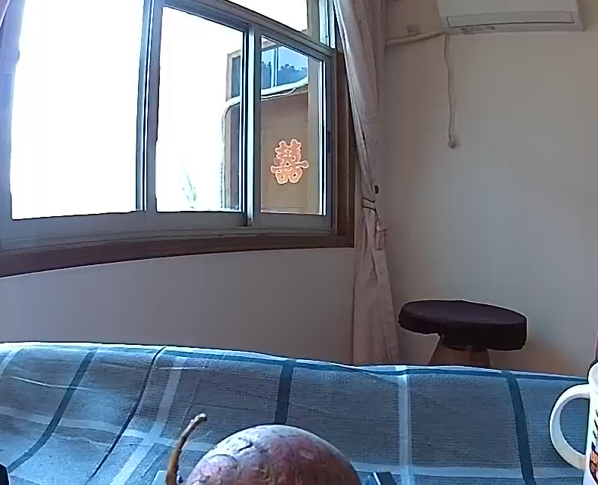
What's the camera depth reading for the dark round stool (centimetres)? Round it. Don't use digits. one hundred eighty-six centimetres
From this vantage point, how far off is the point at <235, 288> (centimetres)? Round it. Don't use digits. one hundred eighty centimetres
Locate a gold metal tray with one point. not found
